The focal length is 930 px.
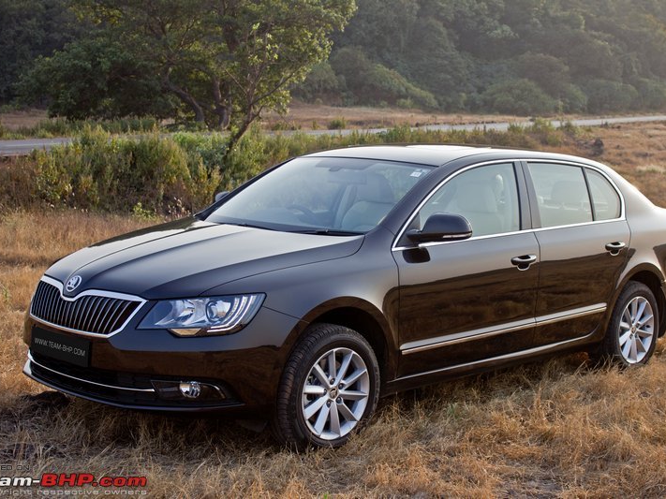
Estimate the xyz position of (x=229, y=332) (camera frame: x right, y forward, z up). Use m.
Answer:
(-0.49, 4.41, -0.40)

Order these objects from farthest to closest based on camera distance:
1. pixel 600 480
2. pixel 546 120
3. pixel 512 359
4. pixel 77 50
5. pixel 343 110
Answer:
pixel 343 110
pixel 546 120
pixel 77 50
pixel 512 359
pixel 600 480

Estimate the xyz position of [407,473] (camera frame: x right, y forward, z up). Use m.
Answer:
(0.36, 4.41, -1.06)

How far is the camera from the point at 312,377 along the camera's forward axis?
4.71 meters

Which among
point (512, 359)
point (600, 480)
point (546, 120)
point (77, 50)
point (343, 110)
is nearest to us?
point (600, 480)

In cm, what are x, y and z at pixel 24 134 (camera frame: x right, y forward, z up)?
(-885, 2676, 331)

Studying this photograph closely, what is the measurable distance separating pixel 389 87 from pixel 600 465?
217 feet

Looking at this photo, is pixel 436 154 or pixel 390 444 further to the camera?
pixel 436 154

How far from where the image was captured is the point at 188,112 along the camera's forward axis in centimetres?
3805

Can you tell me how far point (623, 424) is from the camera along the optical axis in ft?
17.1

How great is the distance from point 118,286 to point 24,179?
10718mm

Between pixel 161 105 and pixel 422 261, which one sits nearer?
pixel 422 261

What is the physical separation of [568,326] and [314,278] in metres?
2.19

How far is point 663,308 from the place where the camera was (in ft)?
22.9

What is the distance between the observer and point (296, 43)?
34053mm

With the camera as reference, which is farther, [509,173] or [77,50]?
[77,50]

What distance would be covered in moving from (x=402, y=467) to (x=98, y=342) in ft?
5.21

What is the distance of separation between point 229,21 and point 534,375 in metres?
30.0

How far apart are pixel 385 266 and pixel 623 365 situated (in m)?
2.49

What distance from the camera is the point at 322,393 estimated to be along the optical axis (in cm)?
474

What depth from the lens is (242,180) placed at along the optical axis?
709 inches

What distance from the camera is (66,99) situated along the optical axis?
3426 centimetres

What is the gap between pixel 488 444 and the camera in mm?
4931
